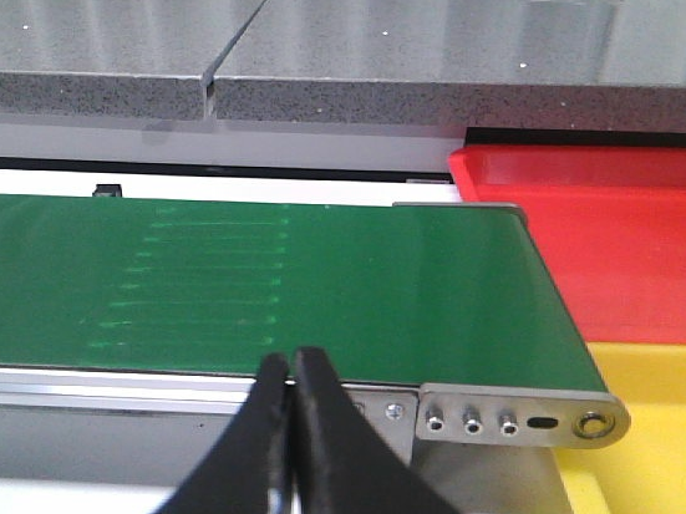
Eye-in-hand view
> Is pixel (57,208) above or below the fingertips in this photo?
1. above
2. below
1. above
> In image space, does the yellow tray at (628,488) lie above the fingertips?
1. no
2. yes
1. no
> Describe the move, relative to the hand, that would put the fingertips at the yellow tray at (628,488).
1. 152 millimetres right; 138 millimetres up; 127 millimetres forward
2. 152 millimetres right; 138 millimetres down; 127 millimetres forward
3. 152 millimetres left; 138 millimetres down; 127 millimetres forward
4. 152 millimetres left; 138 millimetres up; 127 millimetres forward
2. 152 millimetres right; 138 millimetres down; 127 millimetres forward
